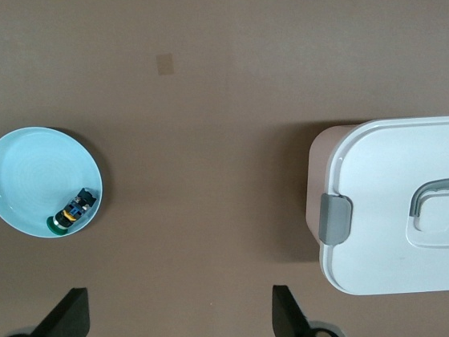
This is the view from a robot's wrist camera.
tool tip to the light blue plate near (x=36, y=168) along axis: 0.34 m
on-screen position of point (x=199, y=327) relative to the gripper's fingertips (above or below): Below
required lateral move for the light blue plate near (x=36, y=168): Left
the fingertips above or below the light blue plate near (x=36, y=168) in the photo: Below
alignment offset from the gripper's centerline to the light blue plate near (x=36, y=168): Left by 0.26 m / up by 0.04 m
